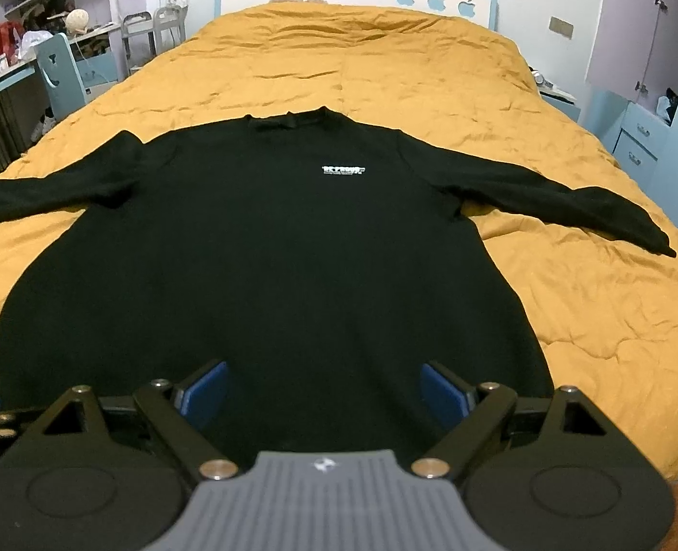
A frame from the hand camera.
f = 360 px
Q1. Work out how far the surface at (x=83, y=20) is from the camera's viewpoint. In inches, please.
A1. 48.9 in, roughly.

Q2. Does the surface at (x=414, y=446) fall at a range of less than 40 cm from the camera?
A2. Yes.

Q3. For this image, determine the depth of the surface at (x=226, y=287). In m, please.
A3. I'd say 0.361 m.

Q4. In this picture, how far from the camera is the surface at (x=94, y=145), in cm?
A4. 61.9 cm.

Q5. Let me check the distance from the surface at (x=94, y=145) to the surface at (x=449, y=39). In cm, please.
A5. Approximately 157.8 cm.

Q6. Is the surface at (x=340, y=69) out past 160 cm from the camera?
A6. No.

